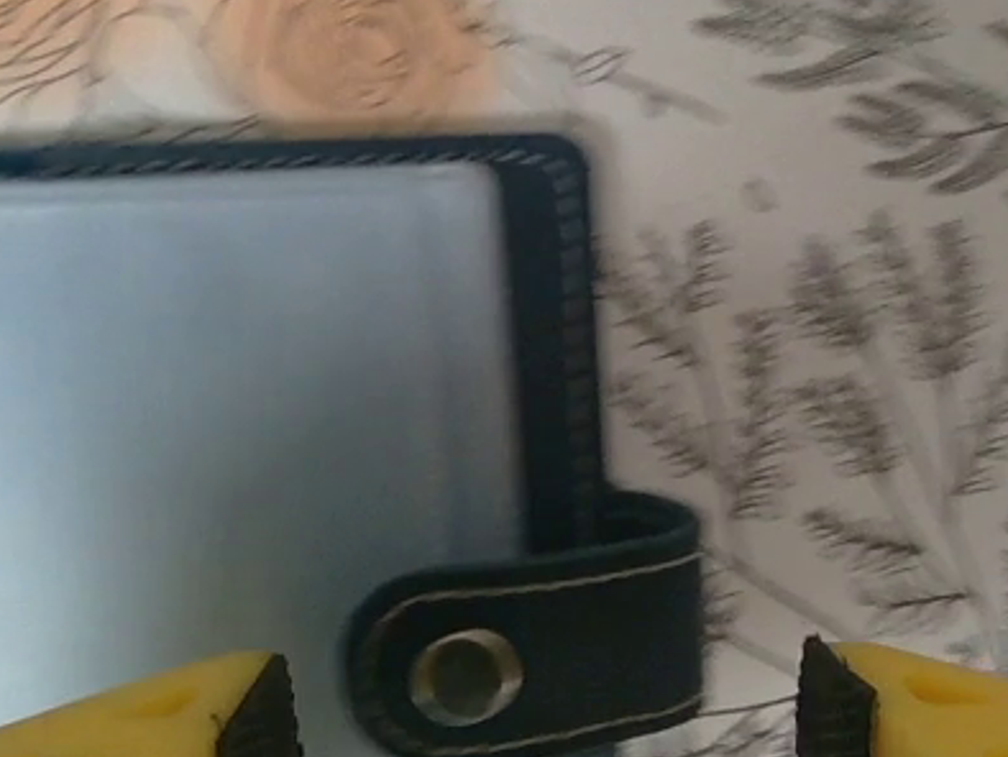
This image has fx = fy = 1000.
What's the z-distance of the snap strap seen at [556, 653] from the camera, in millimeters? That's 109 mm.
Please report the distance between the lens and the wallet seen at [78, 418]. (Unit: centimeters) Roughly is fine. That's 11 cm.
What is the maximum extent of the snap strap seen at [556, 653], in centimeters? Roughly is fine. 4 cm.
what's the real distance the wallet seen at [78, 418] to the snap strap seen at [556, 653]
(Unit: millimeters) Roughly 58 mm.
